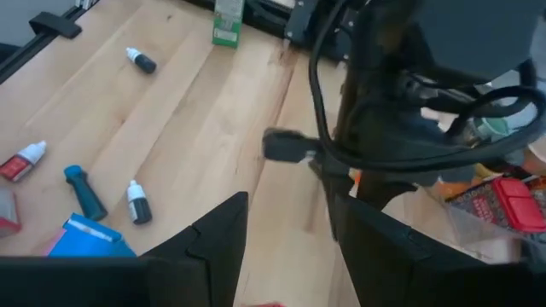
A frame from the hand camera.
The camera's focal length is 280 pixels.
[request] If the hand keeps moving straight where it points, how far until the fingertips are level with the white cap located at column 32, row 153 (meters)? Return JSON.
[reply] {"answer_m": 0.173}
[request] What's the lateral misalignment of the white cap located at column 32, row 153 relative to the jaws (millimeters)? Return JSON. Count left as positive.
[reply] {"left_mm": 260}
